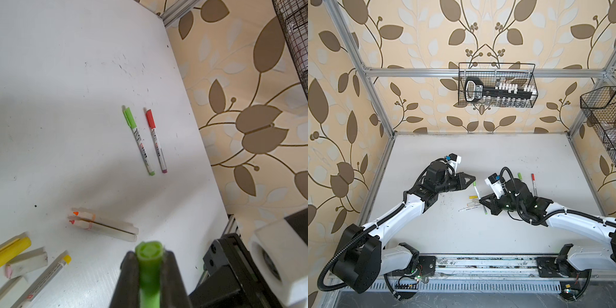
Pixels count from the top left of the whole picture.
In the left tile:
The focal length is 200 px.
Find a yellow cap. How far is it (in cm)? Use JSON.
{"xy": [5, 254], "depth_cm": 19.8}
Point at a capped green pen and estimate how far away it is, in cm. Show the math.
Pixel: (139, 141)
Endpoints: (126, 109), (153, 175)
Apparent span = sqrt((153 - 126)^2 + (175 - 109)^2) = 71 px
Actual span: about 13.9 cm
Distance from the camera = focal length * actual span / apparent span = 200 * 13.9 / 71 = 39.2 cm
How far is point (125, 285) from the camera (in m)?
0.071
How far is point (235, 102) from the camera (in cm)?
68.2
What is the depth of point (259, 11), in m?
0.604
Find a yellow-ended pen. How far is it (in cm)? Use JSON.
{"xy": [38, 290], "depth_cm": 21.2}
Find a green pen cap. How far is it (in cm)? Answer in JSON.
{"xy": [149, 268], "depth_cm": 8.6}
